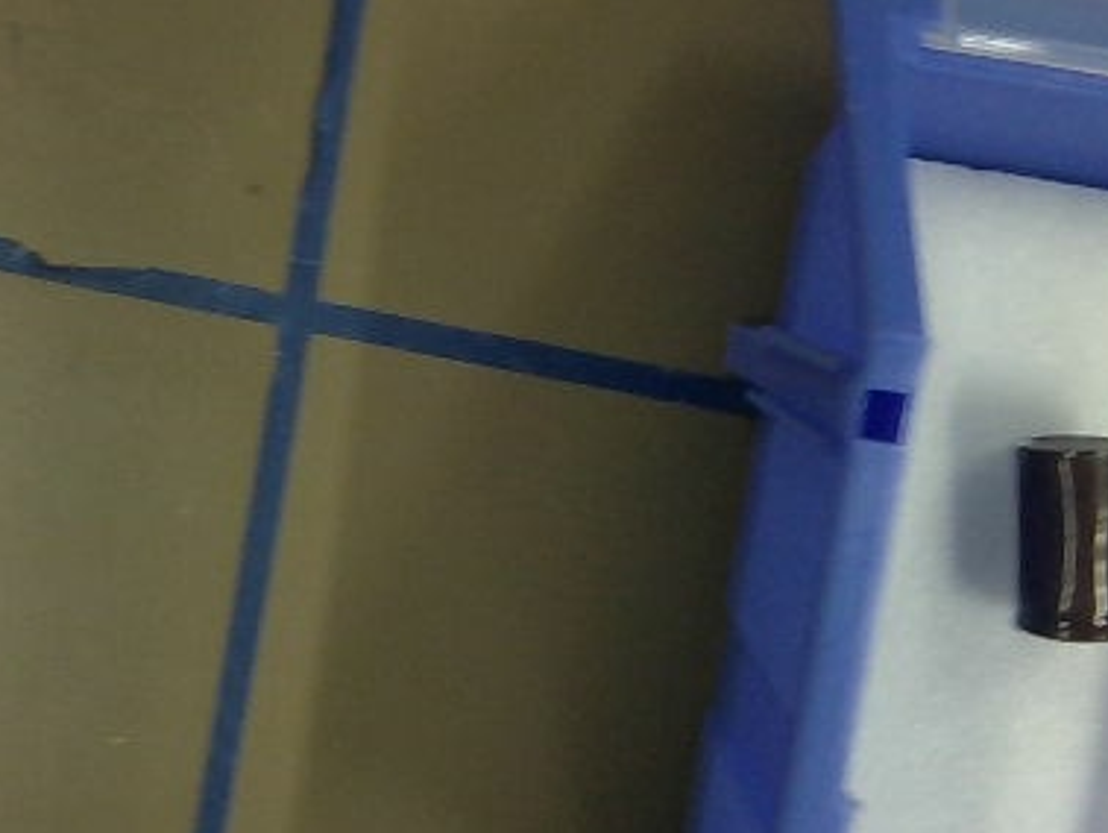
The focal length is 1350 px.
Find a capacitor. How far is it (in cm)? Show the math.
Location: (1077, 541)
Endpoints: (1074, 435), (1074, 640)
Apparent size = 640 - 435 = 205 px
Actual size ≈ 5.8 cm
Distance = focal length × actual size / apparent size = 1350 × 5.8 / 205 = 38.2 cm
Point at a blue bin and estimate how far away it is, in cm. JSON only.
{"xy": [819, 596], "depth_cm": 29.5}
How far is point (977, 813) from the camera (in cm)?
42.0
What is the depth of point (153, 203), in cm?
39.8
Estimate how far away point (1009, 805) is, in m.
0.419
